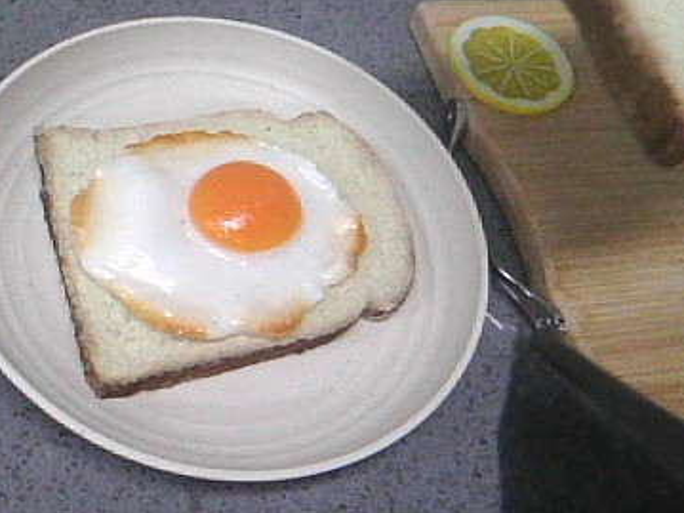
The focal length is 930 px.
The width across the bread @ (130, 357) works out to 13.3 cm.
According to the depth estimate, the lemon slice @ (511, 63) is 42.9 cm from the camera.
